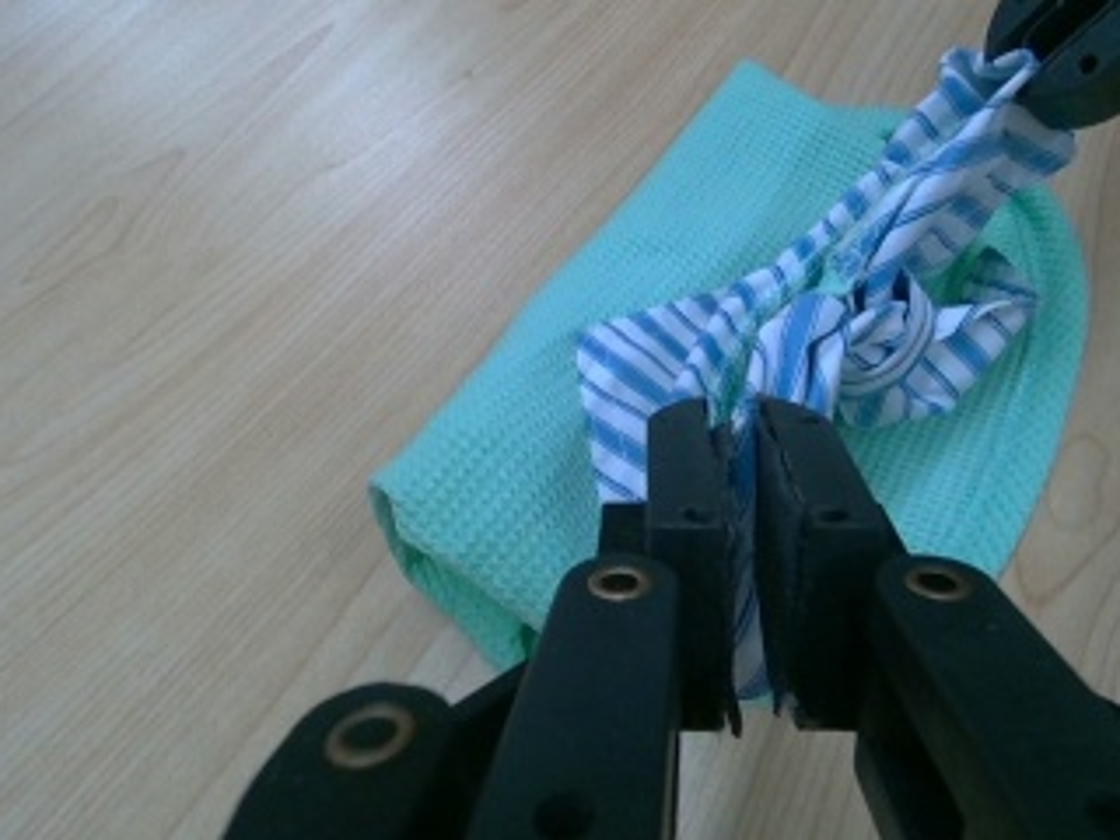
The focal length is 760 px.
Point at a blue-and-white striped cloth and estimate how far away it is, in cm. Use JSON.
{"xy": [827, 334], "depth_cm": 12.9}
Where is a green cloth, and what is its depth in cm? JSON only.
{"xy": [481, 495], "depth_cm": 15.3}
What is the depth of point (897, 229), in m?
0.14
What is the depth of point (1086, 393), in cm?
18.3
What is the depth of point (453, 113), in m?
0.24
